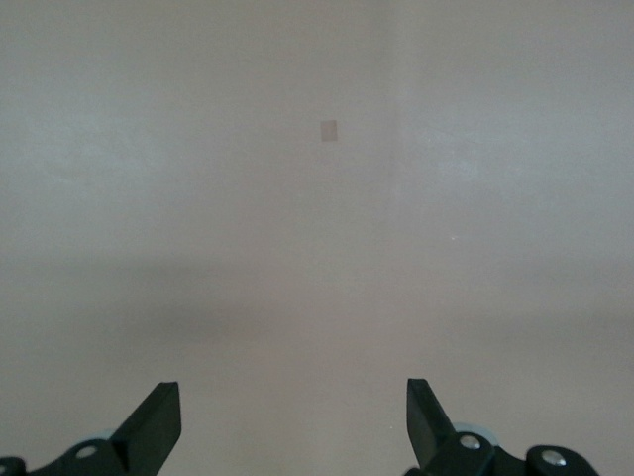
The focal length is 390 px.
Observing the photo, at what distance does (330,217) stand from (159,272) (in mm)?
272

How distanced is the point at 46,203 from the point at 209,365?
345 millimetres

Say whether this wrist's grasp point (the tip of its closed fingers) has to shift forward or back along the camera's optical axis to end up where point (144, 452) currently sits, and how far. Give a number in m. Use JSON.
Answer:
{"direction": "back", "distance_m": 0.044}

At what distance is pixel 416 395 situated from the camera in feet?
0.452

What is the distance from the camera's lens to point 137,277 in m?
0.582

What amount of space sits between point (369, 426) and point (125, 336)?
0.412 metres

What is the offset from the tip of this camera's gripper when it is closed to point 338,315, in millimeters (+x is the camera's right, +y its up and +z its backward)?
(38, -51, -429)

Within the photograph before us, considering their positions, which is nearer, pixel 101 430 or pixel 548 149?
pixel 548 149

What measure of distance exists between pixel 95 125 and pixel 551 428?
851mm

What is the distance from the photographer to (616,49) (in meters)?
0.549

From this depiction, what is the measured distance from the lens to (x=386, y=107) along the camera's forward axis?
555 millimetres

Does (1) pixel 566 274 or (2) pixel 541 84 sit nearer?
(2) pixel 541 84

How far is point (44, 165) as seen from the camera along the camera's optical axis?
560mm

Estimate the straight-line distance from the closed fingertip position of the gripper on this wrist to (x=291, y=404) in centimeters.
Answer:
48.9

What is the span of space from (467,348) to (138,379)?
0.521 metres

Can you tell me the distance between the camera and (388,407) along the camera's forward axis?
0.614 m

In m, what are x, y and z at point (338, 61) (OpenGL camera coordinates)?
(0.026, 0.257, -0.546)

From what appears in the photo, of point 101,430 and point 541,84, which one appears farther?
point 101,430

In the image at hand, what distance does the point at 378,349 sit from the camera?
0.601 m

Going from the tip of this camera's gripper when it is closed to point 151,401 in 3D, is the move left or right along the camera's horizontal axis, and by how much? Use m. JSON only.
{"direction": "left", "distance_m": 0.049}

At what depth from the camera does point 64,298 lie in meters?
0.585

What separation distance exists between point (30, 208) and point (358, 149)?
0.496 meters

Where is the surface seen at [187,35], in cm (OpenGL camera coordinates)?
(-18.7, 29.3, -54.0)

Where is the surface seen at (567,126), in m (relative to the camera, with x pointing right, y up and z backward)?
(0.365, 0.171, -0.561)

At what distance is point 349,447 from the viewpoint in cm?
62.2
